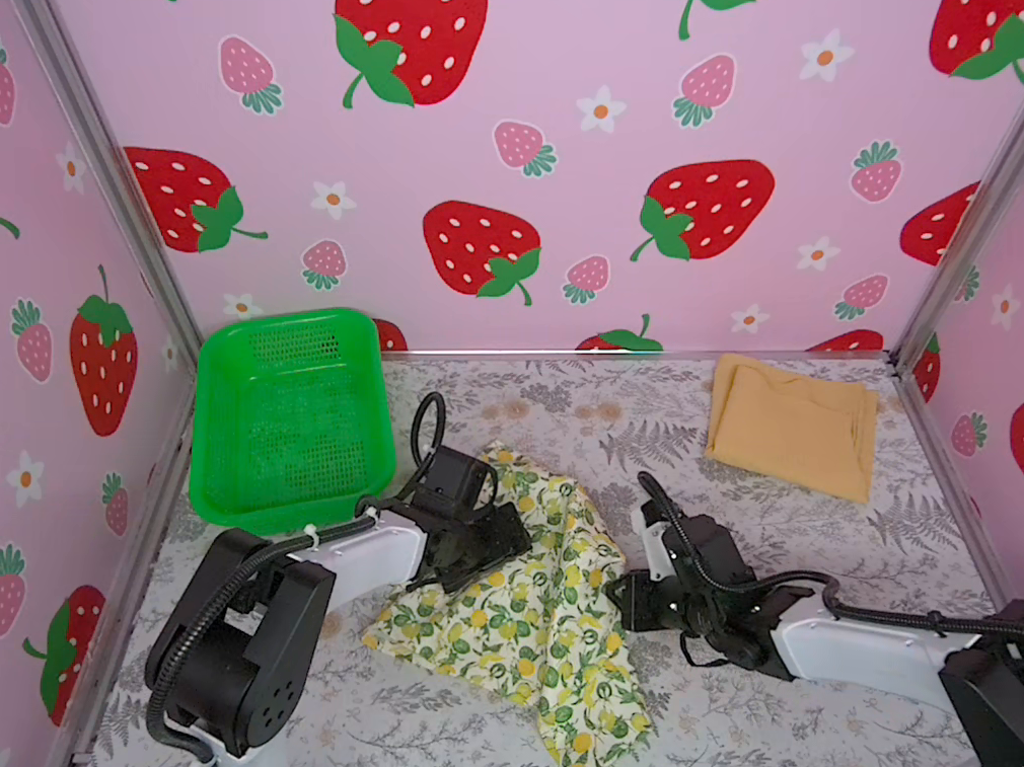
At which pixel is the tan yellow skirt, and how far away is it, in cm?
(820, 434), 112.2 cm
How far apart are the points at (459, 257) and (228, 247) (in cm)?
34.5
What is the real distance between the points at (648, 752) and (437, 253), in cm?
74.7
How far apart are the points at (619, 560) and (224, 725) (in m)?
0.551
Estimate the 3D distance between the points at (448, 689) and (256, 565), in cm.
41.4
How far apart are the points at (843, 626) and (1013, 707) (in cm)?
14.6
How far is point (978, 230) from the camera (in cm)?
105.8
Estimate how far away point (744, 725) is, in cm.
86.0
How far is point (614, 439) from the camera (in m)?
1.130
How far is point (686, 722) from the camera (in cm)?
86.5
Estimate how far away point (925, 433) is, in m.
1.207
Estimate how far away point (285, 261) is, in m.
1.134
